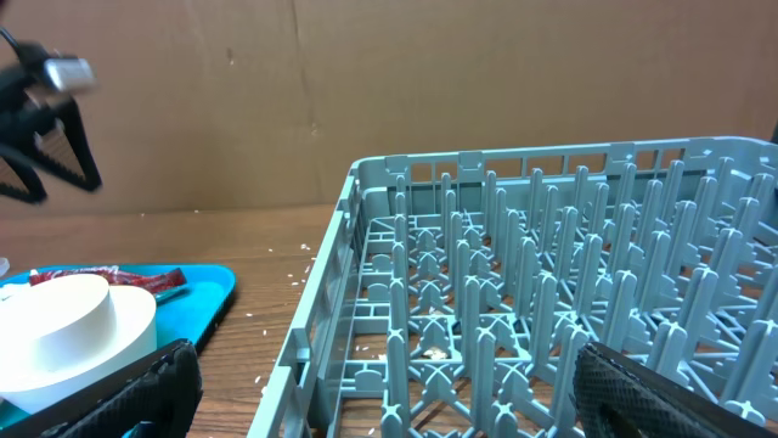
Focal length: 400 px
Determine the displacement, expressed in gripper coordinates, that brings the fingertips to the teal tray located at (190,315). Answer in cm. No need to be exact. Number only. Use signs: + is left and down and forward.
[+20, +19, +25]
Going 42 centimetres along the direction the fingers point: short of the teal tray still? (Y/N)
N.
